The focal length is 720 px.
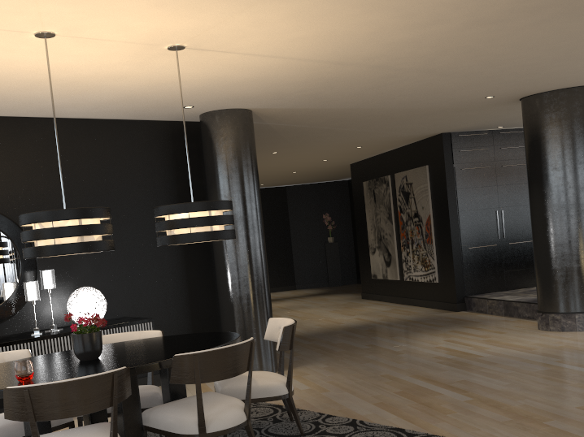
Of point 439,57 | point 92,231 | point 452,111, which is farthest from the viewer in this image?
point 452,111

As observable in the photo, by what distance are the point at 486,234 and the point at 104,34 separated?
798cm

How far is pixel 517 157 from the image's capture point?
11370 mm

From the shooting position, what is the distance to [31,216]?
408 cm

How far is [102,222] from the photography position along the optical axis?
7.04 meters

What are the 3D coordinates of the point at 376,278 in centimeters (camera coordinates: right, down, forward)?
(161, 115, 1371)

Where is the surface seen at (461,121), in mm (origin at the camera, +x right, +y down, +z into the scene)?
(2319, -1320, 10010)

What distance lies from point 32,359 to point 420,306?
333 inches

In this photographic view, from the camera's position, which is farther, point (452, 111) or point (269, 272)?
point (269, 272)

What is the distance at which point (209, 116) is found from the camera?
24.1ft

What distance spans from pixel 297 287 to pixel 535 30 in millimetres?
13764

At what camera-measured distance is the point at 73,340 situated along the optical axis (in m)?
4.26

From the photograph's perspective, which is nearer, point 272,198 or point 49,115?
point 49,115

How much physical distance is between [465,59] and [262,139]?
4.00m

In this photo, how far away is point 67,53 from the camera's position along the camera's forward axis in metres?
4.78

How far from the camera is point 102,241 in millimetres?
4185

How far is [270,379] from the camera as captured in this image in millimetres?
4869

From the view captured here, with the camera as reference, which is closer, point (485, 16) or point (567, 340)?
point (485, 16)

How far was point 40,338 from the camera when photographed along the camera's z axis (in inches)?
234

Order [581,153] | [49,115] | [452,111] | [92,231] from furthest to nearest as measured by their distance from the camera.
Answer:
[452,111], [581,153], [49,115], [92,231]

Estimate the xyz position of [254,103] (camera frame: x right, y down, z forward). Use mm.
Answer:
(-366, -1128, 7184)

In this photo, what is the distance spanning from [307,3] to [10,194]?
3.58 metres

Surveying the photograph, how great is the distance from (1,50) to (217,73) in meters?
1.73
